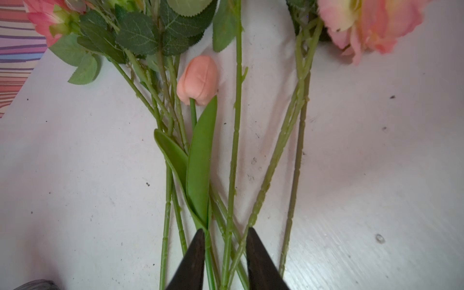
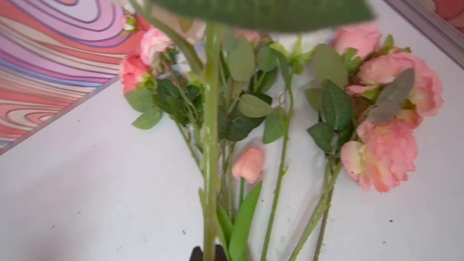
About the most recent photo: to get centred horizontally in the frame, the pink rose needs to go left.
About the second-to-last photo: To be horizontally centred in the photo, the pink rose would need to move left.
